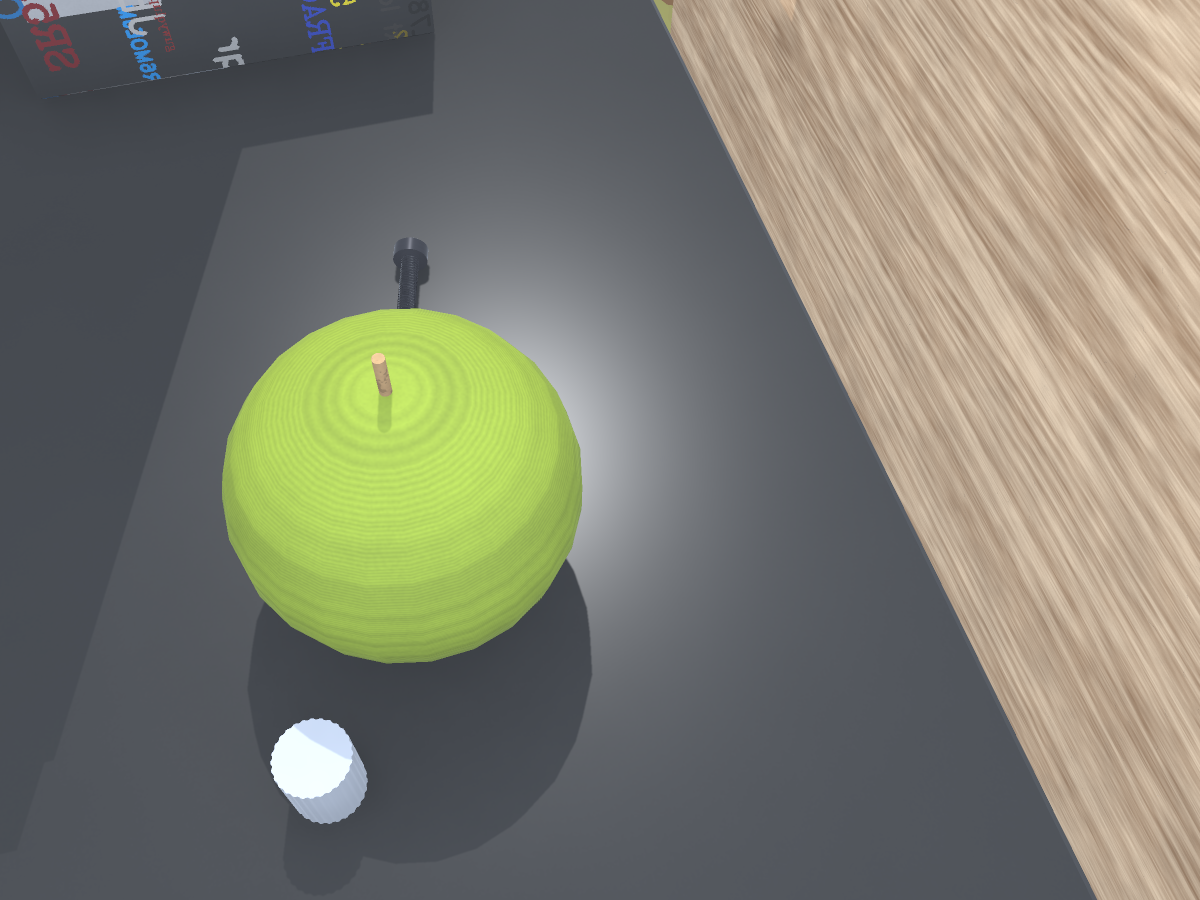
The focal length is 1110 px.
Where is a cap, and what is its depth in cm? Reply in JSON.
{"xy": [319, 770], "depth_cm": 21.8}
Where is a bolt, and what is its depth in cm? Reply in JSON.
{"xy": [409, 265], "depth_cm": 30.5}
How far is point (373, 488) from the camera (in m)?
0.200
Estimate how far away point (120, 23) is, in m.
0.333
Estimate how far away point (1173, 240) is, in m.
0.669
